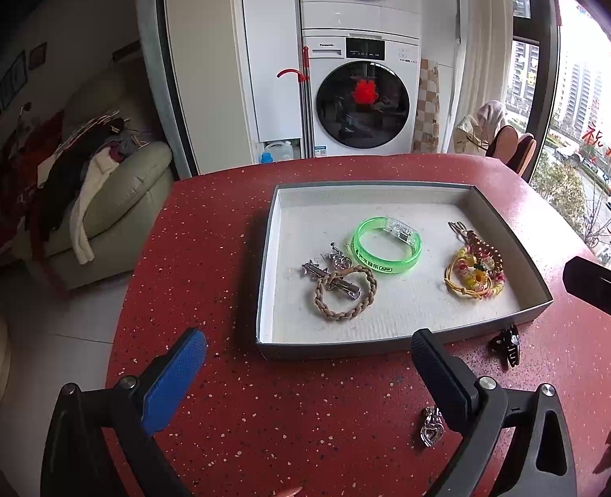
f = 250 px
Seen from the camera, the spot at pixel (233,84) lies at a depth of 75 cm.
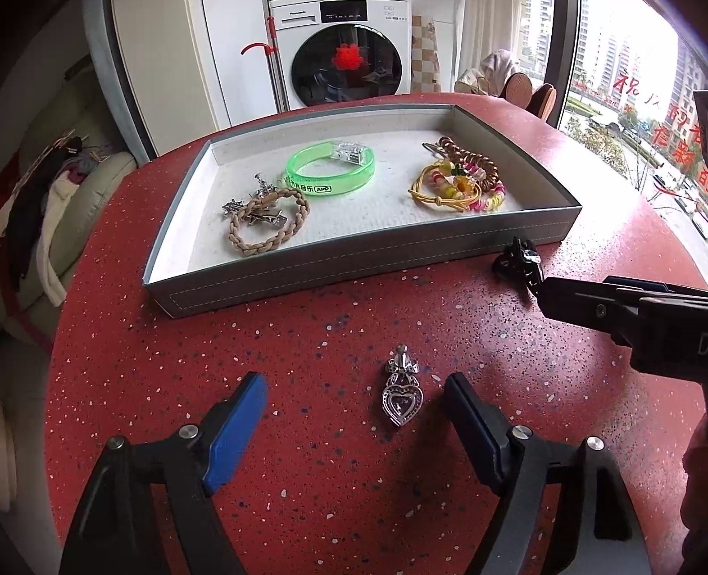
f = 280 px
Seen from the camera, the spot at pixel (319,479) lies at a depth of 10 cm.
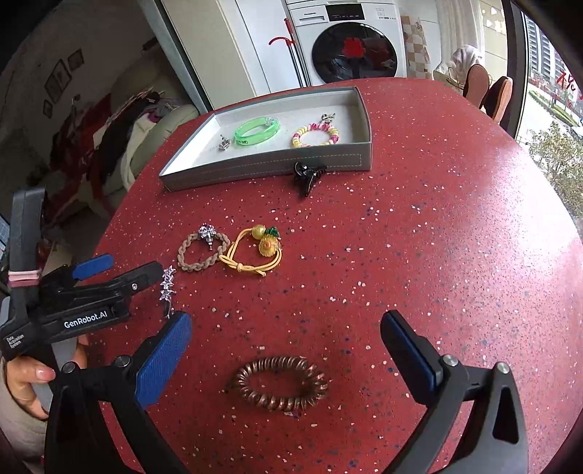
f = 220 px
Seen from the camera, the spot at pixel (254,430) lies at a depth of 12 cm.
